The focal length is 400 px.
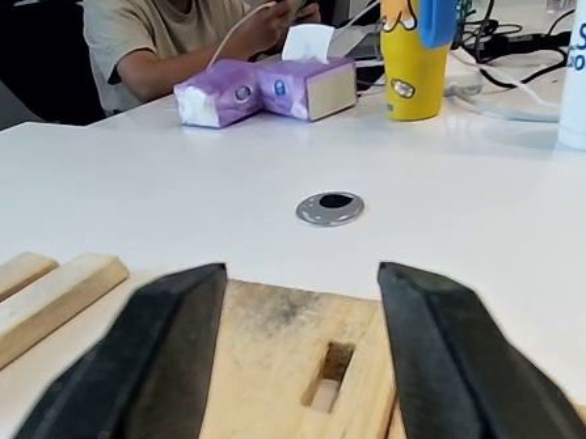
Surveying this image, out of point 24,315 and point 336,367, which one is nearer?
point 336,367

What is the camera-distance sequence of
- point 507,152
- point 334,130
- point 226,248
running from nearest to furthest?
point 226,248 → point 507,152 → point 334,130

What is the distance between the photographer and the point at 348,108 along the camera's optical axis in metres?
0.611

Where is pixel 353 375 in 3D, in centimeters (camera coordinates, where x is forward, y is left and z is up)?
(15.8, -2.5, -6.4)

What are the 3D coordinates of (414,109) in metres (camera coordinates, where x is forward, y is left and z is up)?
(0.507, -0.149, 0.133)

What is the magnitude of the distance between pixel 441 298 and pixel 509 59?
771mm

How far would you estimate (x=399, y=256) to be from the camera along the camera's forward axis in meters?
0.267

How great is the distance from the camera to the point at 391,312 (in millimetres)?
92

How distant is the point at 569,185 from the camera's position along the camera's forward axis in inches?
12.49

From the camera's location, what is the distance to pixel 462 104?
1.778 feet

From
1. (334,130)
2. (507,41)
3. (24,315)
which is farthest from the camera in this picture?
(507,41)

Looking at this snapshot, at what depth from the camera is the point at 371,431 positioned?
0.136 m

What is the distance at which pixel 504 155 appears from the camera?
15.20 inches

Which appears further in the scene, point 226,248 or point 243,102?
point 243,102

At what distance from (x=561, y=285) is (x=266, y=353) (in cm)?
17.1

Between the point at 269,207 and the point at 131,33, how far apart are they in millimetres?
782

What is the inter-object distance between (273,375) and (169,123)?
595 mm

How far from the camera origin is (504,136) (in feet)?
1.398

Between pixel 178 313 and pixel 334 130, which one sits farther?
pixel 334 130

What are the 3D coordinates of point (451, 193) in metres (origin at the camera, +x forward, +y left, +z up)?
(0.334, -0.131, 0.021)

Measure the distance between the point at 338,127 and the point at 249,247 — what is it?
285 mm

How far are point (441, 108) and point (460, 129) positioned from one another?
3.66 inches

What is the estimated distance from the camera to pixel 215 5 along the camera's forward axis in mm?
1161
